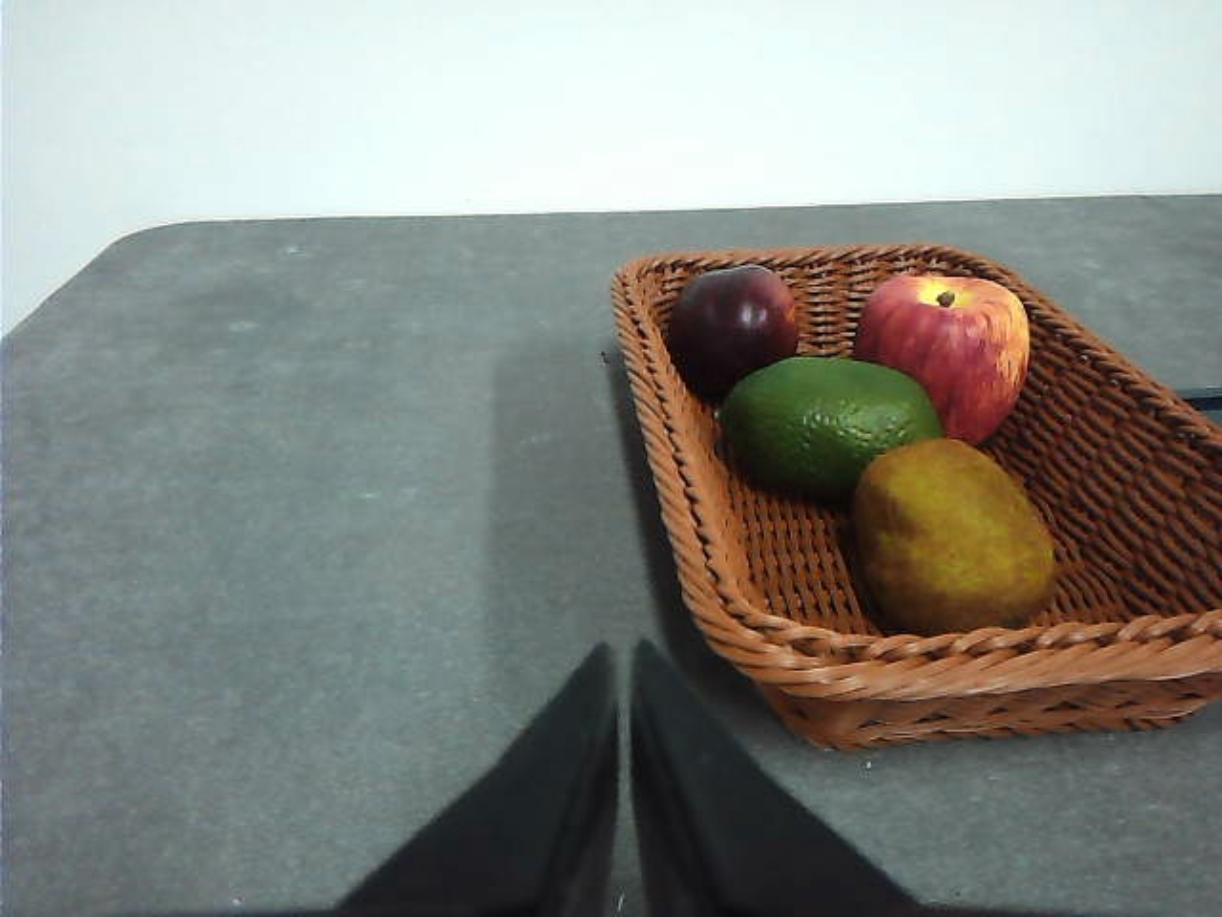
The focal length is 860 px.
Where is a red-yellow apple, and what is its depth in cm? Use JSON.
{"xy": [946, 344], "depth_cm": 34.1}
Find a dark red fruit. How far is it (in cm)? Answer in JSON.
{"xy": [732, 325], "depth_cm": 38.1}
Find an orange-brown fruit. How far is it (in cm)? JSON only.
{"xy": [949, 535], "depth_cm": 26.1}
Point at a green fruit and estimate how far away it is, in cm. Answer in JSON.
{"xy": [829, 419], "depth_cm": 31.5}
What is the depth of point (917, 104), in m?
0.704
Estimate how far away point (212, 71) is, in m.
0.618
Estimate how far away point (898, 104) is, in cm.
70.2
